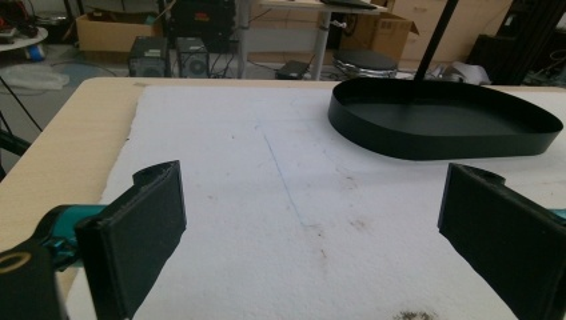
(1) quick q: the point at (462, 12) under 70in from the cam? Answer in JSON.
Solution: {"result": false}
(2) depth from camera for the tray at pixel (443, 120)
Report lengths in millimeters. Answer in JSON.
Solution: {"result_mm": 407}
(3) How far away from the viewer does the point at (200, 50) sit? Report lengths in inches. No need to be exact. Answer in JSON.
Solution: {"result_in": 65}
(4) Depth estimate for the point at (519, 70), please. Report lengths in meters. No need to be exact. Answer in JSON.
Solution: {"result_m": 1.80}
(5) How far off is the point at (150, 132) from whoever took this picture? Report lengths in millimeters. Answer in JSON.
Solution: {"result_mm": 293}
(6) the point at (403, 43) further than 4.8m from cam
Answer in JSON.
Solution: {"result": false}
